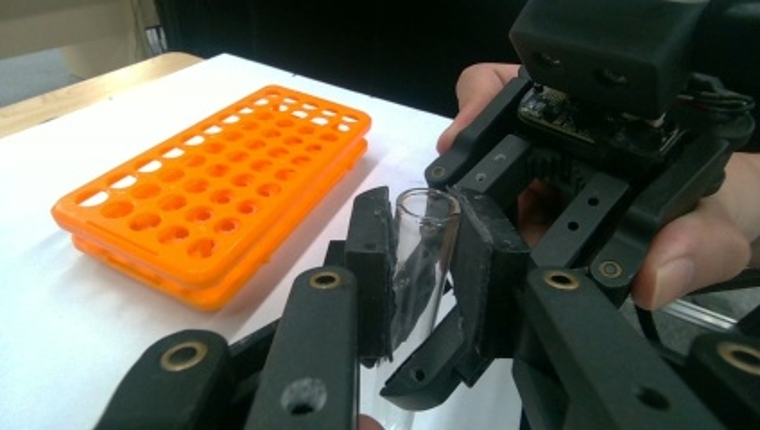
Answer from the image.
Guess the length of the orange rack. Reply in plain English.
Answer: About 231 millimetres.
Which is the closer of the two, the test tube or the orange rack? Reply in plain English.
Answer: That would be the test tube.
